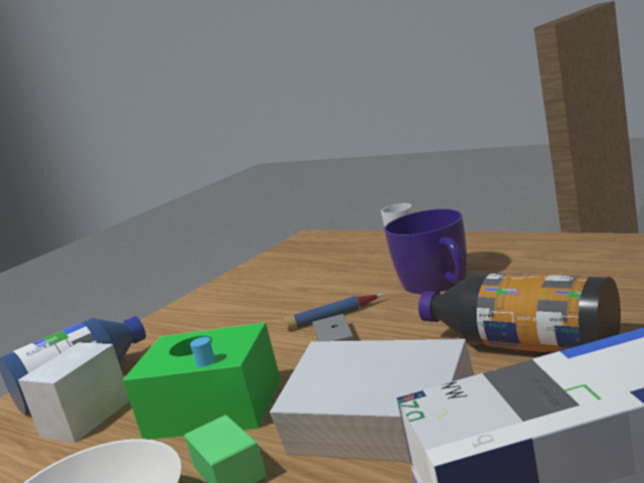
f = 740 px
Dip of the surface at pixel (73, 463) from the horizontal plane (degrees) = 65
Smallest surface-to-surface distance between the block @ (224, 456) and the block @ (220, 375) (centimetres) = 2.7
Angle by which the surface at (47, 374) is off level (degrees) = 0
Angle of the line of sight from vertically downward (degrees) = 74
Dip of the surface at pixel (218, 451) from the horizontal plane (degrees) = 0
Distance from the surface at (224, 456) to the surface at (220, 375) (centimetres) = 9.6
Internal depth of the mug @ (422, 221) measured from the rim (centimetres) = 7.2
